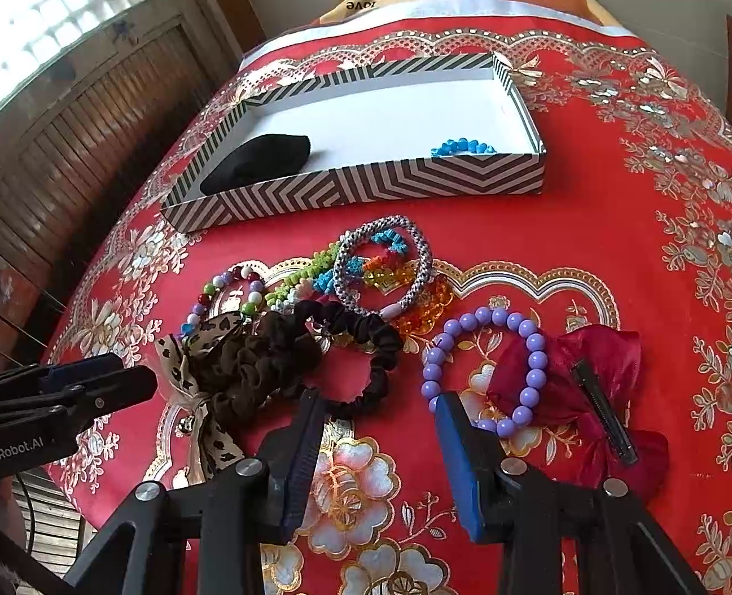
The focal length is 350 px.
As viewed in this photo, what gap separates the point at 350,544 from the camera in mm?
136

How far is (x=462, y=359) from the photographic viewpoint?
17.5cm

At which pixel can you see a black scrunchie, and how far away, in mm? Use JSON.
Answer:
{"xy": [377, 361], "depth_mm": 172}

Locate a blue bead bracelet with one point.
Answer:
(463,147)

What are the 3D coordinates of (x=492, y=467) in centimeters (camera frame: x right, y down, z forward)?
(3.1, 4.2, 7.5)

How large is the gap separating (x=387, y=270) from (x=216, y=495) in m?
0.17

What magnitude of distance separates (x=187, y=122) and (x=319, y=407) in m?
0.80

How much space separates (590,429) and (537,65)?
44.3 centimetres

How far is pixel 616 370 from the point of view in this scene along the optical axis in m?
0.13

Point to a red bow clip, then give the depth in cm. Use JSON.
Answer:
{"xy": [591, 392], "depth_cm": 12.7}

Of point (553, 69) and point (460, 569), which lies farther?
point (553, 69)

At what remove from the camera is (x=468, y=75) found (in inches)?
13.32

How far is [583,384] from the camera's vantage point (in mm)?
131

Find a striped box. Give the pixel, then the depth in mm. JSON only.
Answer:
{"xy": [371, 183], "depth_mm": 236}

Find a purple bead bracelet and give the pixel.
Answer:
[490,364]

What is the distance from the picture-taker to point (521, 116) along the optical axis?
24.1 cm

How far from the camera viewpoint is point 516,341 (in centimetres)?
16.8

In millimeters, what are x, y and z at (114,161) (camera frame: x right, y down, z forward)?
(-472, -261, 493)

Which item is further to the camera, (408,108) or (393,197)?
(408,108)

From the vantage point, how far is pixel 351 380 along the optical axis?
18.5 centimetres

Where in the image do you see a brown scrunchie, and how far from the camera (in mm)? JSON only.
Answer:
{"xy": [253, 358], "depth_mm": 187}

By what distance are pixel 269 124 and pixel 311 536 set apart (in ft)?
1.44

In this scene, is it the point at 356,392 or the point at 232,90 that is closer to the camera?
the point at 356,392
